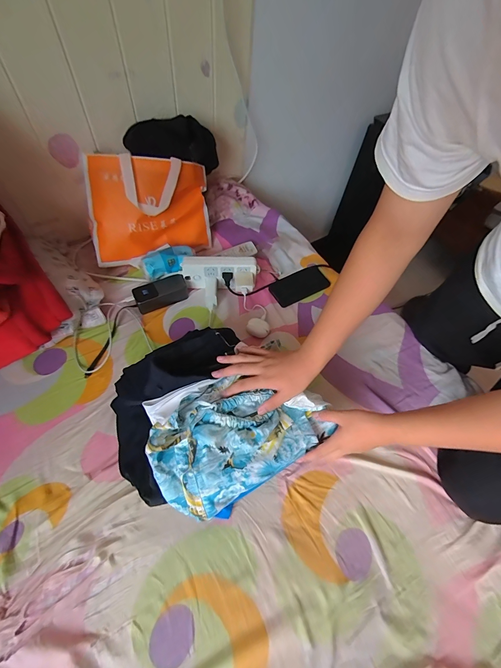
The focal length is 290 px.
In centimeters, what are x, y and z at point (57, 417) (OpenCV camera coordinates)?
(-39.2, 17.1, 60.1)

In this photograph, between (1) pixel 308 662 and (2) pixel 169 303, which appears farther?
(2) pixel 169 303

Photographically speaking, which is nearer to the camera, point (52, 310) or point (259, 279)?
point (52, 310)

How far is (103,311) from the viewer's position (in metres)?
0.732

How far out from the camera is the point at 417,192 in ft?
1.106

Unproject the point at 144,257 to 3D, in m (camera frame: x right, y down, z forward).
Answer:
(-0.271, -0.195, 0.754)

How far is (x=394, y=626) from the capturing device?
463 millimetres

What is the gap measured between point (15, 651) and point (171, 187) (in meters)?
0.875

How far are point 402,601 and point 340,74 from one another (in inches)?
57.20

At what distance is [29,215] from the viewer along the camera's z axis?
2.445 ft

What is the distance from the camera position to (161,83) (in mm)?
712

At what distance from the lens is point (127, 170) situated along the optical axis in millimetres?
672

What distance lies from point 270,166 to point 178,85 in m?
0.437

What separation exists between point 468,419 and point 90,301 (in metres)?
0.765

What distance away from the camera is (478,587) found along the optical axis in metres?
0.490

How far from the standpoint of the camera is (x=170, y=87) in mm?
724

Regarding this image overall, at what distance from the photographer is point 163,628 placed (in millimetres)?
445

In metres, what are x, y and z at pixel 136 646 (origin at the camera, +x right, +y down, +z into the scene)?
(-0.166, 0.457, 0.431)

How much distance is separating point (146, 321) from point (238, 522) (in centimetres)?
48.4

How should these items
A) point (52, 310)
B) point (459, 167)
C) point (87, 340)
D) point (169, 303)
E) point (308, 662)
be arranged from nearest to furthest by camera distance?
point (459, 167), point (308, 662), point (52, 310), point (87, 340), point (169, 303)

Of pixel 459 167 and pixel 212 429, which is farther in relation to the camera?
pixel 212 429

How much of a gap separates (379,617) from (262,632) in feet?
0.619

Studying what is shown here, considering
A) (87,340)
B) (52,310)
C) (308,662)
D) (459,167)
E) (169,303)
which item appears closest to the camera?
(459,167)
